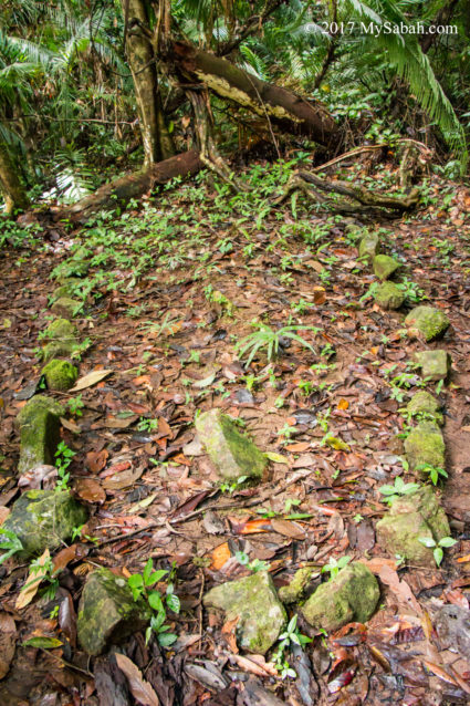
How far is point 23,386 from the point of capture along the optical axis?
3.27 meters

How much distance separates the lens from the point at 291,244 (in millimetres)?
4562

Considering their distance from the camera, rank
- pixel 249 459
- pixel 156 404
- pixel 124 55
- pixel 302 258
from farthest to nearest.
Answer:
pixel 124 55 > pixel 302 258 > pixel 156 404 > pixel 249 459

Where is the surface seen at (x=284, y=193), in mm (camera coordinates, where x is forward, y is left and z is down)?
(5219, -593, -1905)

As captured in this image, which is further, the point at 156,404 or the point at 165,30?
the point at 165,30

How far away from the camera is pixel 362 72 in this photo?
23.0 ft

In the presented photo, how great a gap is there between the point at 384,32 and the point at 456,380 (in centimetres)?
378

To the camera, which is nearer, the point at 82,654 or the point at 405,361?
the point at 82,654

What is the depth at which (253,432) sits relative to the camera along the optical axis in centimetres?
267

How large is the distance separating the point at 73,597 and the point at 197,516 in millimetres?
658

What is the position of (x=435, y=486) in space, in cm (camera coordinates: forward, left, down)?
(230, -105, 70)

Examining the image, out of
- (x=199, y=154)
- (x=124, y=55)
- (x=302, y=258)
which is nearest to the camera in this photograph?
(x=302, y=258)

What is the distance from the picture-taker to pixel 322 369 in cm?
310

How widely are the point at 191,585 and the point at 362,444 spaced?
1.25 metres

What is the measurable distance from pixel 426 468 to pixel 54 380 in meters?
2.52

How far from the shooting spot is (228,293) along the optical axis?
3898mm

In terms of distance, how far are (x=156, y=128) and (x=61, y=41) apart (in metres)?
3.14

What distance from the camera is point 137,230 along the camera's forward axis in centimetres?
518

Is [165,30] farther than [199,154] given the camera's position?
No

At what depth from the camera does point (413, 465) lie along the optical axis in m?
2.40

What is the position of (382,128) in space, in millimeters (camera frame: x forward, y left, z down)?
(6801, -2285, -3479)

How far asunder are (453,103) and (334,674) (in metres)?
8.38

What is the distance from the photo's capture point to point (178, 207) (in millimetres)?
5652
